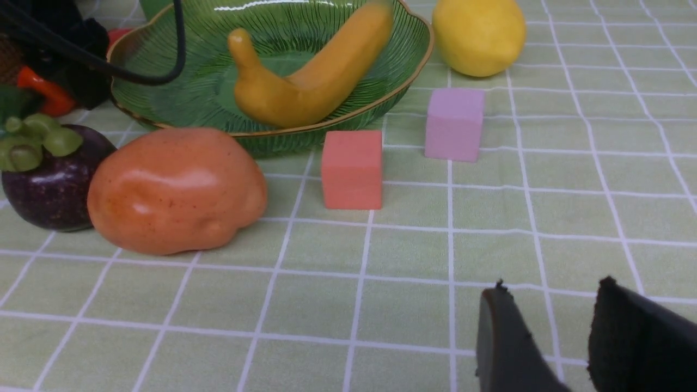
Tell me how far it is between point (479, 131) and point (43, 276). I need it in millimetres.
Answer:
270 millimetres
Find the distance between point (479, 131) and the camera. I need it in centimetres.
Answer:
31.0 centimetres
